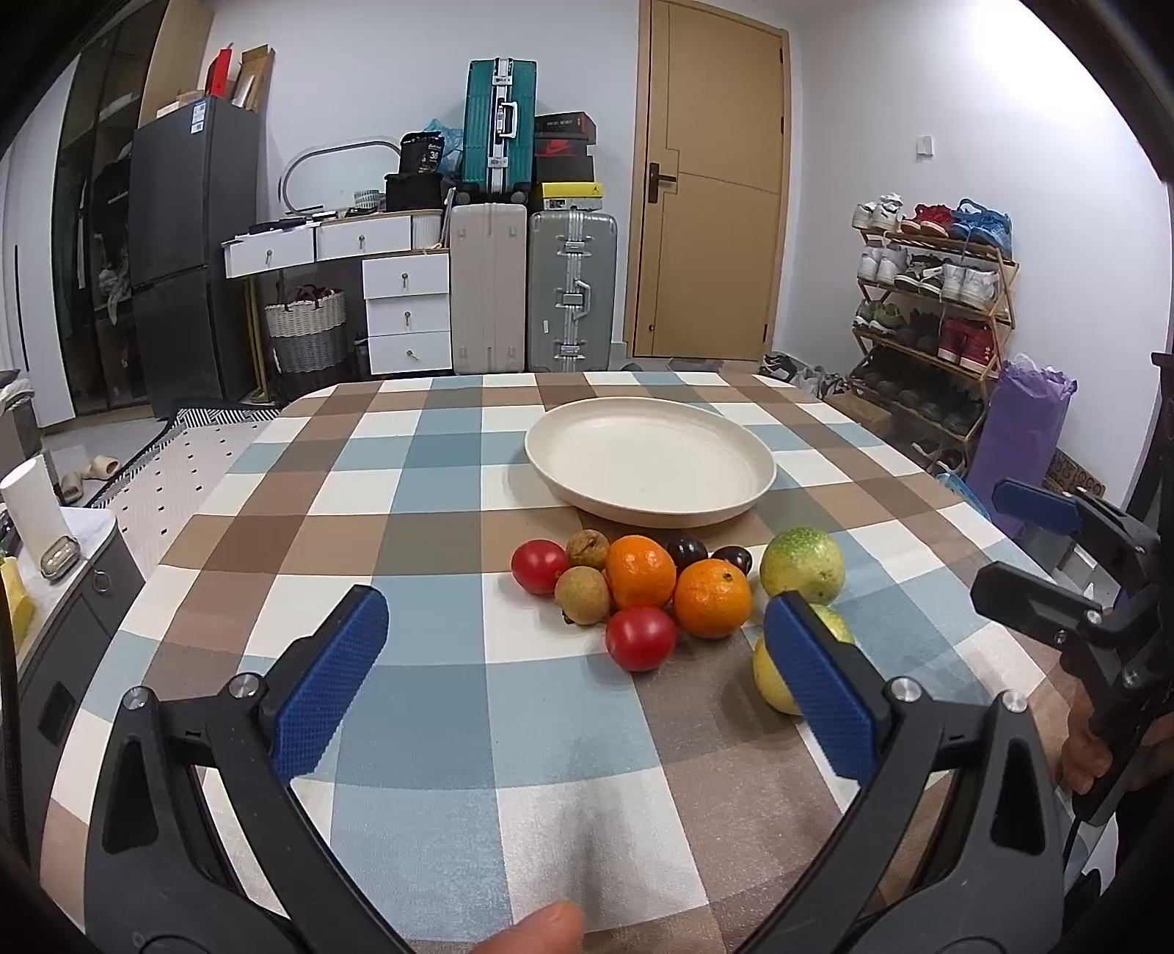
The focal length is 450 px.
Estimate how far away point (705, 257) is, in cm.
294.9
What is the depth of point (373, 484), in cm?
36.2
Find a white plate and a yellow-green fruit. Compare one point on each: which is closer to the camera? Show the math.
White plate: at (646, 461), depth ≈ 40.9 cm
Yellow-green fruit: at (805, 561), depth ≈ 22.3 cm
Comparison: 22.3 < 40.9
Closer: yellow-green fruit
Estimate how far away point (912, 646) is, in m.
0.205
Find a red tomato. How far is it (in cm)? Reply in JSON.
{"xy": [642, 634], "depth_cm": 20.2}
